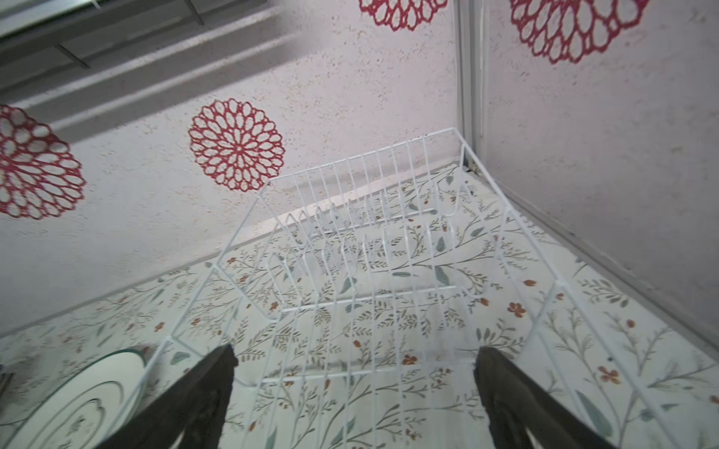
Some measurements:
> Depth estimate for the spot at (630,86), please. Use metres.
Roughly 0.260 m.
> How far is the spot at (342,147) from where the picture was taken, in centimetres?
It's 53.0 cm away.
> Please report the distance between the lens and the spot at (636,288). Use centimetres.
About 30.3 cm.
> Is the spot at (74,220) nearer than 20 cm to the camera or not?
no
